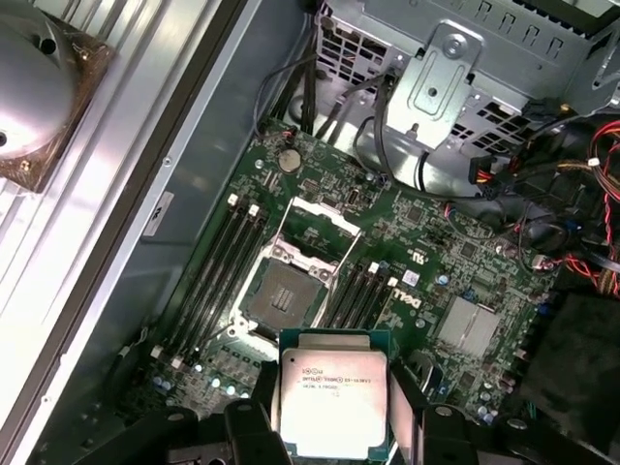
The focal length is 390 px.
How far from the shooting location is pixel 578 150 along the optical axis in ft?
0.88

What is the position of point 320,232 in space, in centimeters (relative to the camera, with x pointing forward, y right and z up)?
(34.7, 1.1, 0.6)

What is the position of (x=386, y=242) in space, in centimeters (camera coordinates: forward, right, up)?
(34.8, 7.0, -0.3)

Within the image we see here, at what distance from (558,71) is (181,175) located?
268mm

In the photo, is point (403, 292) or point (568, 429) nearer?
point (568, 429)

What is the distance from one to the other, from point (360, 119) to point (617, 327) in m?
0.26

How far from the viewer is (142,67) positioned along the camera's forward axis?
378mm

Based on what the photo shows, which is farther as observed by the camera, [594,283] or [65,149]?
[65,149]

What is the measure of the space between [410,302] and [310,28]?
0.27 m

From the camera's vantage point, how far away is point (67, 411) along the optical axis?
0.812 feet

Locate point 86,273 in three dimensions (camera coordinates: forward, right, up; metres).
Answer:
(0.195, -0.113, -0.017)

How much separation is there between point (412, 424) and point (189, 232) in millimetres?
243

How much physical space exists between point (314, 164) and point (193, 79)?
0.17 meters

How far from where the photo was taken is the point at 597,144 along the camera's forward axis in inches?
9.52

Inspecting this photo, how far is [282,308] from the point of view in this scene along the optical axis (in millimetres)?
342

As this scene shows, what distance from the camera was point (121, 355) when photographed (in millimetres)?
299

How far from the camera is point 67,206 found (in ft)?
1.23

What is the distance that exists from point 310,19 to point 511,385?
0.38 meters

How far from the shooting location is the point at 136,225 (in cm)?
19.6

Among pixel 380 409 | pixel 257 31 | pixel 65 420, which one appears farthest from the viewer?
pixel 65 420

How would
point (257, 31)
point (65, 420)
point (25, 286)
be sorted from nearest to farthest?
point (257, 31) → point (65, 420) → point (25, 286)

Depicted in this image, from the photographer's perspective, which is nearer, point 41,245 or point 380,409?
point 380,409

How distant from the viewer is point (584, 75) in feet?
0.82
